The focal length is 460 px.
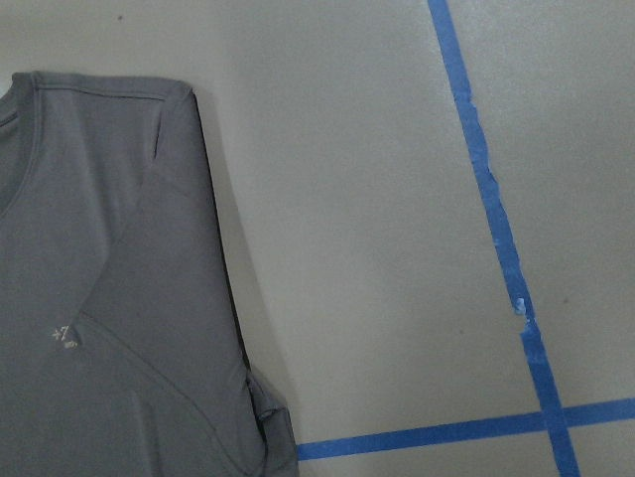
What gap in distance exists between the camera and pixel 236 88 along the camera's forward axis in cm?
30.9

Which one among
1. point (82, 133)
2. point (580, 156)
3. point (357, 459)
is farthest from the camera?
point (82, 133)

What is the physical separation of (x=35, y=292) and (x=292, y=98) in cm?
24.8

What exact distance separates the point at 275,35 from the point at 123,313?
0.218 meters

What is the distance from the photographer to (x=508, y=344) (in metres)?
0.246

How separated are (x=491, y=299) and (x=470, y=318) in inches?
0.60

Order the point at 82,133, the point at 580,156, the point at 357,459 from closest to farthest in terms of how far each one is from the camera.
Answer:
1. the point at 580,156
2. the point at 357,459
3. the point at 82,133

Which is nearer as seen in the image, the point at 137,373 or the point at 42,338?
the point at 137,373

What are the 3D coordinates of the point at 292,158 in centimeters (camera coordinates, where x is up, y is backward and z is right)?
(5.0, -29.3, -1.7)

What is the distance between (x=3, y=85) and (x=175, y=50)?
16.8 centimetres

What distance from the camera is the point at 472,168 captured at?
0.257 m

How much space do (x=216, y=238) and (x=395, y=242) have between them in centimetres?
11.9

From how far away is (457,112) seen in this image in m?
0.262

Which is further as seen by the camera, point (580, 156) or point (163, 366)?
point (163, 366)

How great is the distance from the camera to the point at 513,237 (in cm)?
24.9

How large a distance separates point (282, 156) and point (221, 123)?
0.051m

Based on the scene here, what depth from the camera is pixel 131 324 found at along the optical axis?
0.324 m

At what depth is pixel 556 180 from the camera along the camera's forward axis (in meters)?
0.243

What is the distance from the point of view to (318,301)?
282 mm

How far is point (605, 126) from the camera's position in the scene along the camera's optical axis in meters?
0.237

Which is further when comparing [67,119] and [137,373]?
[67,119]

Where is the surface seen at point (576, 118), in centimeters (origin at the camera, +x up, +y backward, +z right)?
(6.2, -24.2, 13.6)

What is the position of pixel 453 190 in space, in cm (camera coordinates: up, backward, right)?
(2.6, -26.0, 7.7)
